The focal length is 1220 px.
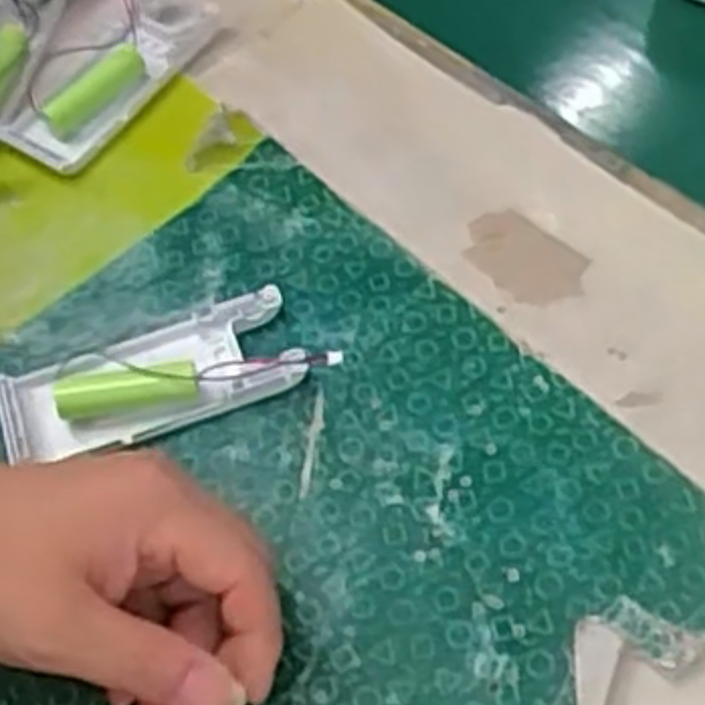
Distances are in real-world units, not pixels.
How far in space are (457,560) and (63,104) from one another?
26.2 cm

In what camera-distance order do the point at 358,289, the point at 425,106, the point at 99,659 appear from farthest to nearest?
the point at 425,106
the point at 358,289
the point at 99,659

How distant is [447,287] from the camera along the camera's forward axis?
1.505 ft

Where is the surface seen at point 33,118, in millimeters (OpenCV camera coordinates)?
(-135, -99, 508)

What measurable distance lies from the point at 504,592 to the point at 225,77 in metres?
0.266

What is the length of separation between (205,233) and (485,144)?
121 mm

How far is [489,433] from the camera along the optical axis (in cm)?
42.6

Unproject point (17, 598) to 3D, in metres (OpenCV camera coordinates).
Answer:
(-0.091, 0.066, 0.337)

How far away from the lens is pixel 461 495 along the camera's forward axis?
0.415 m

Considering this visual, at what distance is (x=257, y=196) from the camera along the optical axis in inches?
19.29

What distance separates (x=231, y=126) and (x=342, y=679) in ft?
0.742

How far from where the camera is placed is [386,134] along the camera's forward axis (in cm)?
50.7

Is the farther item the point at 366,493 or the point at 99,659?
the point at 366,493

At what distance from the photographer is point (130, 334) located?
458mm

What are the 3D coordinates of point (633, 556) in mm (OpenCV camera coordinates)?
(90, 65, 399)

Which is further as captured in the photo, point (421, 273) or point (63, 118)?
point (63, 118)

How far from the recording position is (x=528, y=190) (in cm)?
48.1

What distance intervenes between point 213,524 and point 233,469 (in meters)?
0.076

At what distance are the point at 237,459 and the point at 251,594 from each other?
0.080 meters

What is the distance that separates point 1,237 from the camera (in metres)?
0.490

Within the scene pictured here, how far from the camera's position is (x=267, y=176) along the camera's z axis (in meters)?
0.493

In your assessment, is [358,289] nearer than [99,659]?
No

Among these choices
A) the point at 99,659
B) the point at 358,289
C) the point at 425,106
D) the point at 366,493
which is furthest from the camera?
the point at 425,106
